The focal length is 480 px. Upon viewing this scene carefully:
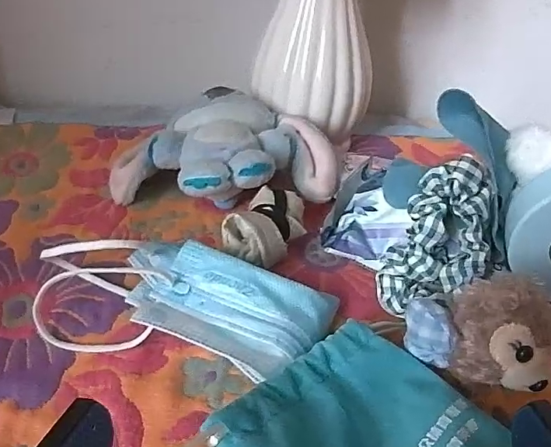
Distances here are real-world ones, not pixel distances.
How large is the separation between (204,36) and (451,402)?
0.387m

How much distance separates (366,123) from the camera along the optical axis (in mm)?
431

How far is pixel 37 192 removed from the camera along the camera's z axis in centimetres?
29.8

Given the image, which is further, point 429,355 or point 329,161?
point 329,161

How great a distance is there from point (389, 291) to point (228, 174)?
10.4cm

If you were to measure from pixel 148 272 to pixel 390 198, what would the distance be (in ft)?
0.387

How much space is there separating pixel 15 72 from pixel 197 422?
42.4 cm

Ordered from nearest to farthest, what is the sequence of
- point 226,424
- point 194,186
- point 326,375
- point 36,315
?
1. point 226,424
2. point 326,375
3. point 36,315
4. point 194,186

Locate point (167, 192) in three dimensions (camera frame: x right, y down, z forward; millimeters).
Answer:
(-70, -21, 306)

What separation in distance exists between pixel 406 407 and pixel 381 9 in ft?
1.250

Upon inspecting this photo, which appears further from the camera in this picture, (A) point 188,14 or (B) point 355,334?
(A) point 188,14

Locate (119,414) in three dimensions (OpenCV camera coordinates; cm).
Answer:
(-6.1, 7.2, 16.6)

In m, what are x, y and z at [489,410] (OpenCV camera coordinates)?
(0.089, 0.078, 0.174)

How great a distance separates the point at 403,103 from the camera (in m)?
0.477

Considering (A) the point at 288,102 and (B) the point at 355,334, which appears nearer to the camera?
(B) the point at 355,334

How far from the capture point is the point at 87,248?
248 millimetres

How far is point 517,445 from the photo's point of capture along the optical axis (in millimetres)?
93

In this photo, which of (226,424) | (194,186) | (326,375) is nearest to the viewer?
(226,424)

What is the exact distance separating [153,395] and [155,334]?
0.034 meters

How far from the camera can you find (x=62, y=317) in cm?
20.6

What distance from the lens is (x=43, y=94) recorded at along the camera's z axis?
1.451 ft

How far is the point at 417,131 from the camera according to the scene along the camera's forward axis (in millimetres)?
419

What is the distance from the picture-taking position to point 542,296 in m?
0.157
